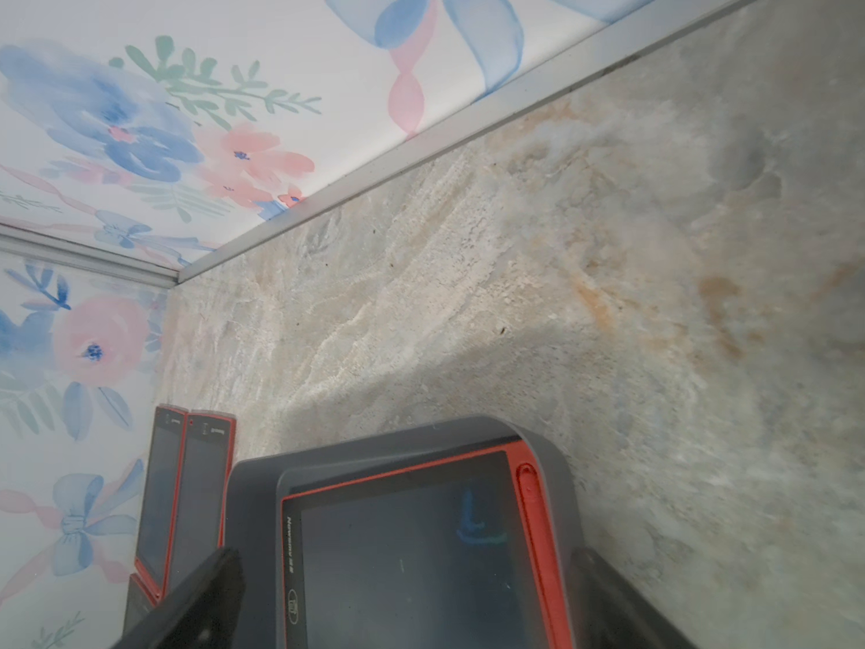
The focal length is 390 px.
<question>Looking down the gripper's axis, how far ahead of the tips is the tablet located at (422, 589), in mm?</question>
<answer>~69 millimeters</answer>
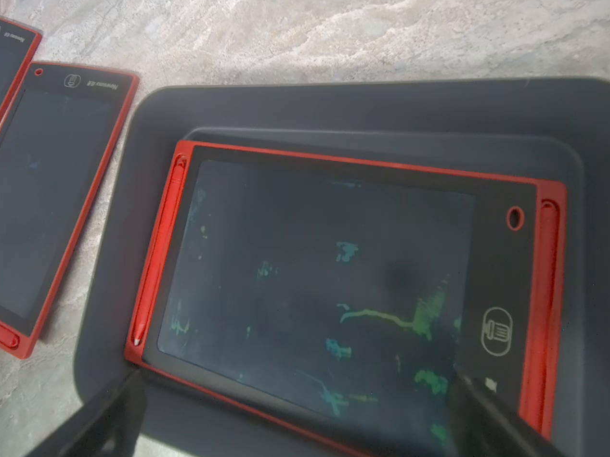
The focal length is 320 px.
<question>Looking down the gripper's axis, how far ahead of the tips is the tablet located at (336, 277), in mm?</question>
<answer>~80 millimeters</answer>
